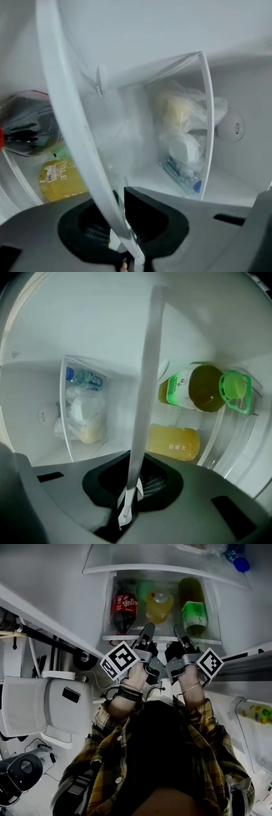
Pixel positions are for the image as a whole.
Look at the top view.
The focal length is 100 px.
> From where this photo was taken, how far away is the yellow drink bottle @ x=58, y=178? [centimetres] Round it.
15 cm
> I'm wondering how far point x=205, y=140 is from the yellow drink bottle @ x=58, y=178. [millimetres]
416 mm
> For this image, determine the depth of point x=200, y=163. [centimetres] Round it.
30 cm
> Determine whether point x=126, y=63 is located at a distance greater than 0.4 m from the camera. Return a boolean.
False
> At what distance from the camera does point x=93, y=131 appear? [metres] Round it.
0.37 m
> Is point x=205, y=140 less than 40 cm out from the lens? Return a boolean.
True
